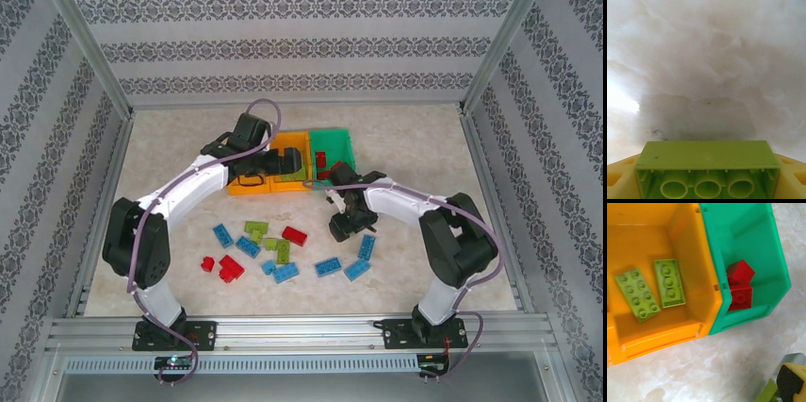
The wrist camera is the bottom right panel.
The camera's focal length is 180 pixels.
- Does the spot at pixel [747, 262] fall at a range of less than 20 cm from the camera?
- No
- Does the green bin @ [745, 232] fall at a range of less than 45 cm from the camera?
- Yes
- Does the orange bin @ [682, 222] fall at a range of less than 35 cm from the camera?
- Yes
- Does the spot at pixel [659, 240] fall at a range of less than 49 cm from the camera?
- Yes
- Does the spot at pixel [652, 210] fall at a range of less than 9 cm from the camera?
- No
